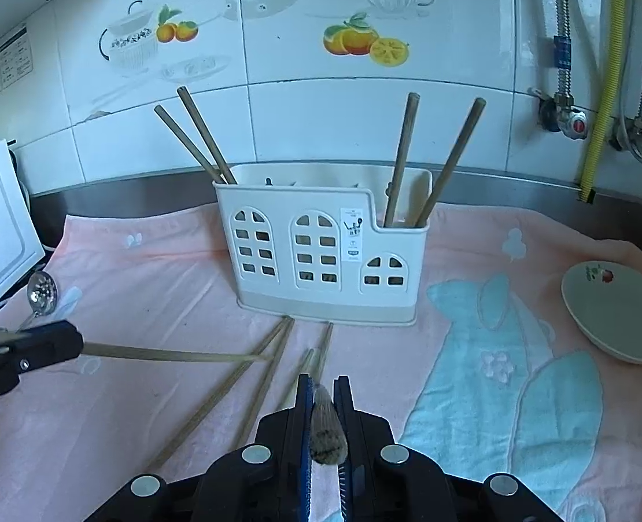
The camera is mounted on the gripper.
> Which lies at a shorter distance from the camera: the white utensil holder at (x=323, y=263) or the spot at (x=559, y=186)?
The white utensil holder at (x=323, y=263)
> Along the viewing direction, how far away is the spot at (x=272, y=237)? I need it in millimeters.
Around 322 mm
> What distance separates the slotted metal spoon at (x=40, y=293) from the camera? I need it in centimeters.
Around 38.6 cm
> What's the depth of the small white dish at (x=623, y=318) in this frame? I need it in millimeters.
Around 308 mm
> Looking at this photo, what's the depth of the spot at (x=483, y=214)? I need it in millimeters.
Around 414 mm
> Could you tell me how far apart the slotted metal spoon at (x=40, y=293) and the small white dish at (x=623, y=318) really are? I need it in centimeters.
Around 76.2 cm
